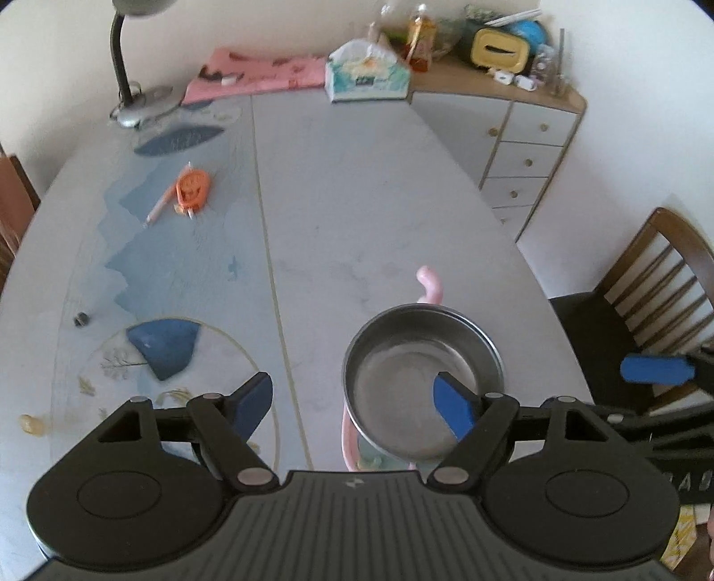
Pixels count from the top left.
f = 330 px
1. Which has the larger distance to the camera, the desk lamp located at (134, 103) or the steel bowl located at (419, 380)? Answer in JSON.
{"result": "desk lamp"}
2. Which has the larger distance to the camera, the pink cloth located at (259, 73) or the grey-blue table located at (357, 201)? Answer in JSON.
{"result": "pink cloth"}
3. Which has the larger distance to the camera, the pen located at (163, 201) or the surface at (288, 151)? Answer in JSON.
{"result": "surface at (288, 151)"}
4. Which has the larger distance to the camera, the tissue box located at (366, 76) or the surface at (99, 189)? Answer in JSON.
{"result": "tissue box located at (366, 76)"}
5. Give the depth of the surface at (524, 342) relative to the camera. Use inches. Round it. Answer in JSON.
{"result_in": 13}
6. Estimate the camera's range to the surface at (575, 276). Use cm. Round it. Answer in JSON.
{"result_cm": 100}
